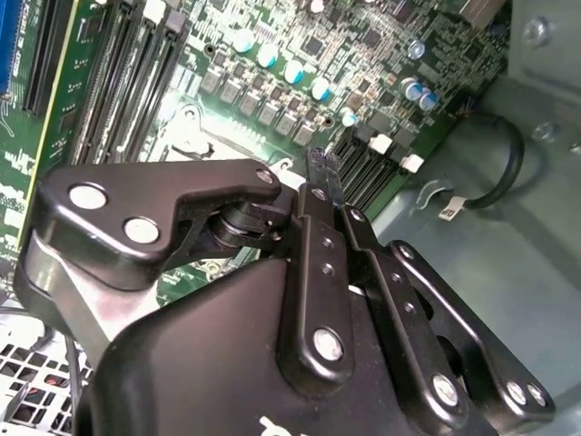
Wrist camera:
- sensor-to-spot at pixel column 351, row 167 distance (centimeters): 19.2
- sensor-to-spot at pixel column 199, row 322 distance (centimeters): 6.4
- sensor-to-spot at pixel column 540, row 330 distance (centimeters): 10.7
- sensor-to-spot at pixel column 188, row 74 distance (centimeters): 17.1
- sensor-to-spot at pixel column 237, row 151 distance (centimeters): 19.1
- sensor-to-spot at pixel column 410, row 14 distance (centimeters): 15.8
